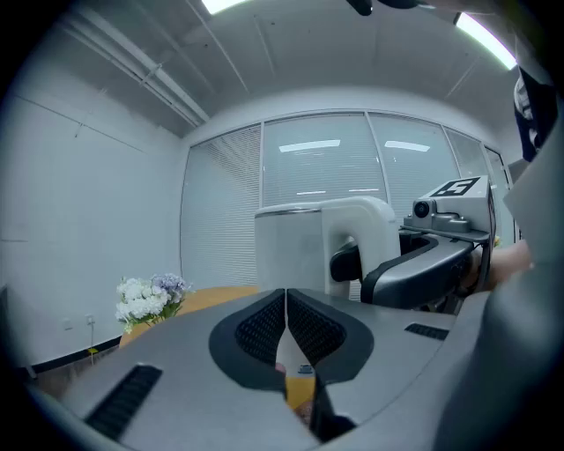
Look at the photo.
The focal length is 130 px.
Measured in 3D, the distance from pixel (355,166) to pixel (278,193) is 2.4 ft.
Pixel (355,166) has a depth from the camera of 3.4 ft.
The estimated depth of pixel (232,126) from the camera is 4.2 ft.
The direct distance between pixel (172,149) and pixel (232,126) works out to 2.9 ft.
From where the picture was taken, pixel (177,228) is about 4.4 ft away.
